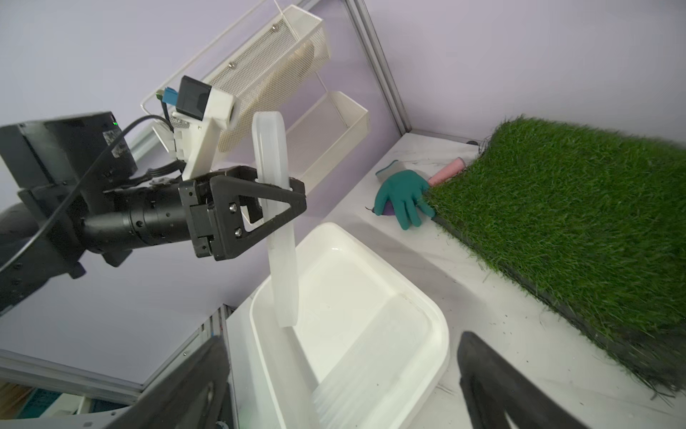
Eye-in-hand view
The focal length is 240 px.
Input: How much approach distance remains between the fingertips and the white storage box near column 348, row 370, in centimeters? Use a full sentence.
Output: The approach-axis offset between the TCP and the white storage box near column 348, row 370 is 16.6 centimeters.
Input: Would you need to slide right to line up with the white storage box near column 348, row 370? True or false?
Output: true
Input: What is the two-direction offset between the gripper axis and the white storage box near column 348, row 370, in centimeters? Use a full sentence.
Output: To line the gripper up with the white storage box near column 348, row 370 in its own frame, it should move 1.4 centimeters to the right and 28.4 centimeters down.
